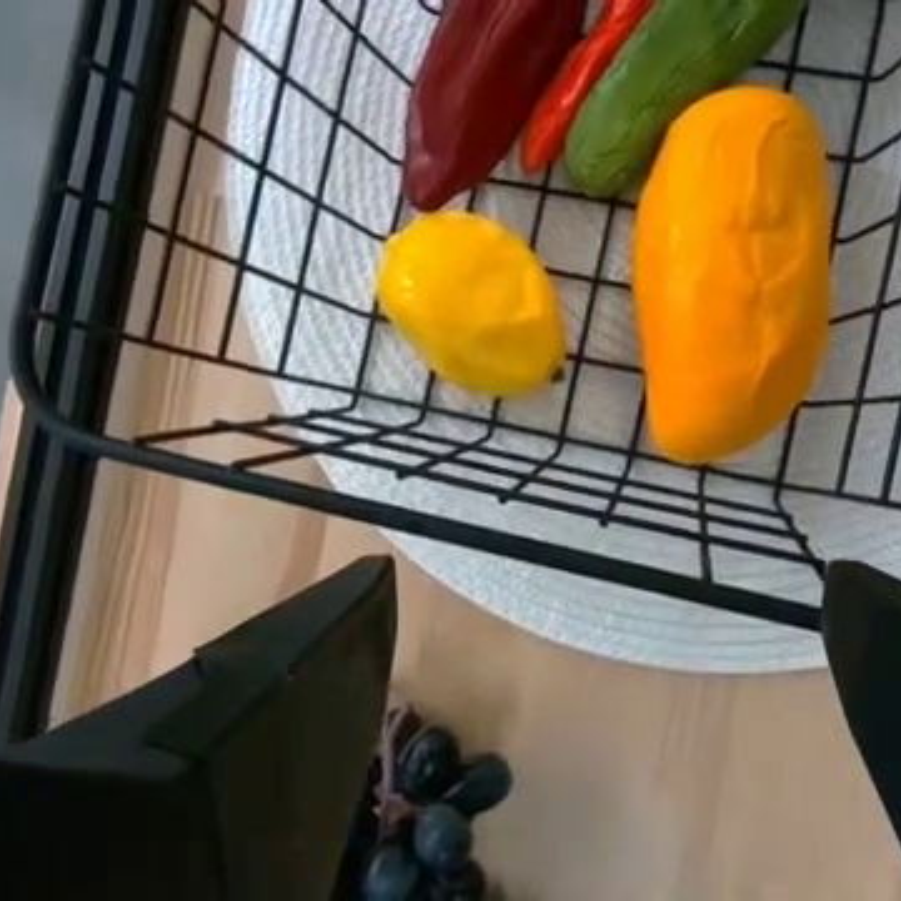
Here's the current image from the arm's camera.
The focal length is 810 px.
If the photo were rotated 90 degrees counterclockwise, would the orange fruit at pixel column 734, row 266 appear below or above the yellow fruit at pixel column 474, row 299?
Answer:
above
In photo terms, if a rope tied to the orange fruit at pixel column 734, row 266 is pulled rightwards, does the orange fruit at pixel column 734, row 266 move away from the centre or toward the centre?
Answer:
away from the centre
